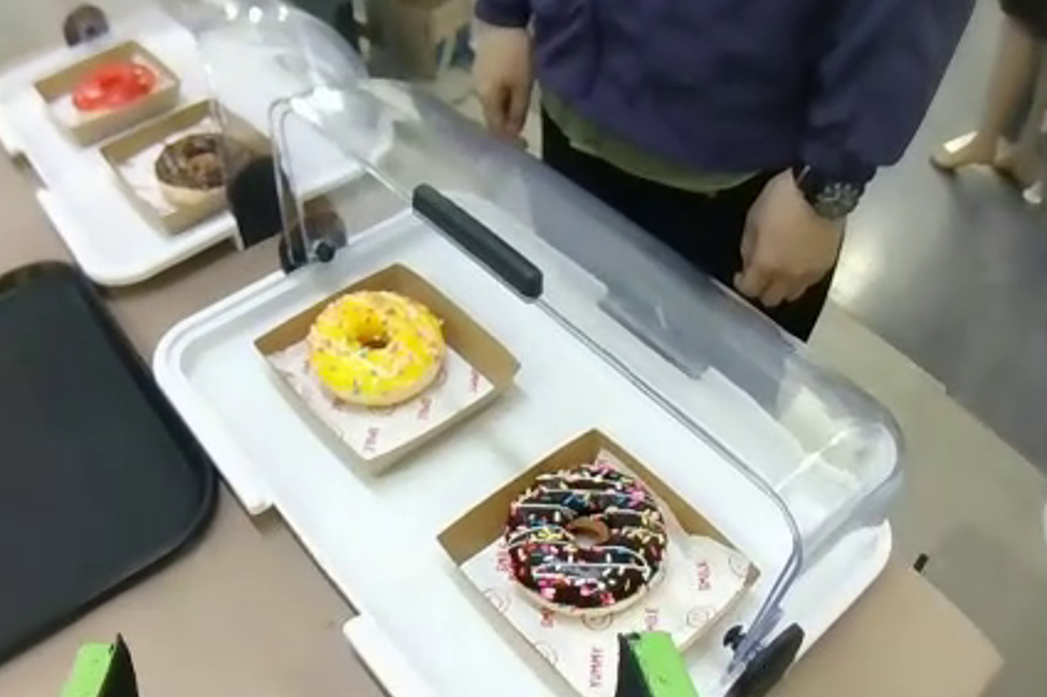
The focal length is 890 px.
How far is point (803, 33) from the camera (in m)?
0.643
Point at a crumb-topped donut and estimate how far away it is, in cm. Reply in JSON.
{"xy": [588, 530], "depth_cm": 50.9}
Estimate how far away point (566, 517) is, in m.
0.502
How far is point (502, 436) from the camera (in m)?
0.585
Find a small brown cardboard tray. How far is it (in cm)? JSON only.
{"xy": [477, 367], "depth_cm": 61.8}
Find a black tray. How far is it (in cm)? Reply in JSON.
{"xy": [18, 473], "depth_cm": 59.0}
